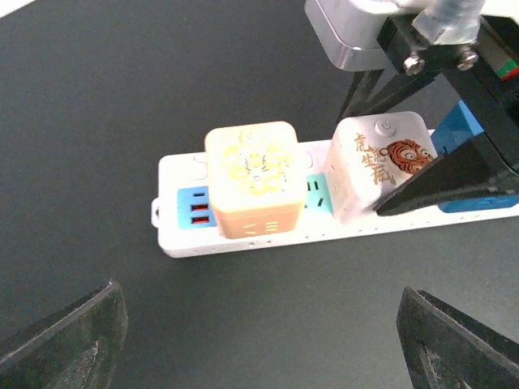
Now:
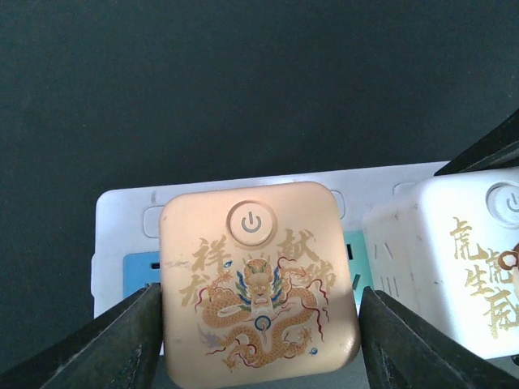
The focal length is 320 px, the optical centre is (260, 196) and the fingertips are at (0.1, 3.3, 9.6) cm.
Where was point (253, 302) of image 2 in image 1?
[252, 170]
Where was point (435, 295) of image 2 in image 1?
[347, 170]
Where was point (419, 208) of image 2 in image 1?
[339, 131]
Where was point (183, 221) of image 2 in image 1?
[217, 138]
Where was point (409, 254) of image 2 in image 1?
[338, 158]
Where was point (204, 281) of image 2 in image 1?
[229, 162]
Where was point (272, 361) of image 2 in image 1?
[262, 193]
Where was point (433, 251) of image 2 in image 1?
[346, 149]
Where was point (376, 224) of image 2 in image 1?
[327, 156]
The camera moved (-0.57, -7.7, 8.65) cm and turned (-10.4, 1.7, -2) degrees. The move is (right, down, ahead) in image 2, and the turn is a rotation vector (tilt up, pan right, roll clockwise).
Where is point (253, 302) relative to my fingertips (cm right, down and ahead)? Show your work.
In image 1: (252, 170)
Lens distortion: small
Corrected for the turn = (252, 170) rotated by (10.4, -1.7, 2) degrees = (244, 109)
Disparity in y = 109 - 302 = -193 px
Pixels from centre = 109 - 196 = -87 px
Depth = (focal length * move down - pixels from centre * move ahead) / disparity = (320 * (-7.7) - (-87) * 8.65) / (-193) = (-2464 - (-752.55)) / (-193) = -1711.45 / (-193) = 8.9 cm
Right of the camera = (x - centre x) * depth / focal length = (253 - 260) * 8.9 / 320 = -0.2 cm
Down from the camera = (y - centre y) * depth / focal length = (302 - 196) * 8.9 / 320 = 2.9 cm
From the fingertips = (right, down, depth) - fingertips = (-0.2, 2.9, 8.9) - (0.1, 3.3, 9.6) = (-0.3, -0.4, -0.7) cm
Between the fingers? yes
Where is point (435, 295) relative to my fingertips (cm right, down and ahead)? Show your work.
In image 1: (347, 170)
Lens distortion: small
Corrected for the turn = (347, 170) rotated by (10.4, -1.7, 2) degrees = (341, 113)
Disparity in y = 113 - 295 = -182 px
Pixels from centre = 113 - 196 = -83 px
Depth = (focal length * move down - pixels from centre * move ahead) / disparity = (320 * (-7.7) - (-83) * 8.65) / (-182) = (-2464 - (-717.95)) / (-182) = -1746.05 / (-182) = 9.6 cm
Right of the camera = (x - centre x) * depth / focal length = (435 - 260) * 9.6 / 320 = 5.2 cm
Down from the camera = (y - centre y) * depth / focal length = (295 - 196) * 9.6 / 320 = 3.0 cm
From the fingertips = (right, down, depth) - fingertips = (5.2, 3.0, 9.6) - (0.1, 3.3, 9.6) = (5.1, -0.3, 0.0) cm
Between the fingers? no
